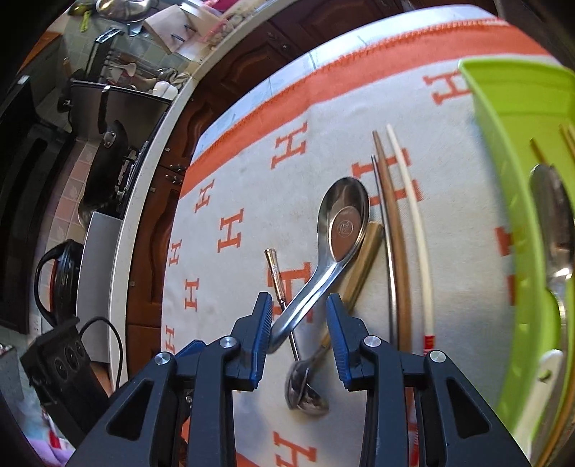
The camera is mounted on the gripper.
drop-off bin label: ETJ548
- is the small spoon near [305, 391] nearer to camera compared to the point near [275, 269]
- yep
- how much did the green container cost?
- can't tell its price from the photo.
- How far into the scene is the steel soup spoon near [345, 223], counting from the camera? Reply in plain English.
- From where the picture was taken, the steel soup spoon near [345, 223] is about 0.141 meters away.
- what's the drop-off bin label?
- it's ETJ548
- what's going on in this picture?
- a black gripper is reaching over a table with a white and orange patterned cloth, where spoons and thin sticks are laid out next to a green container holding more utensils.
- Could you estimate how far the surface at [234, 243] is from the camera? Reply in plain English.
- Along the camera's viewing axis, the surface at [234, 243] is 0.227 meters out.
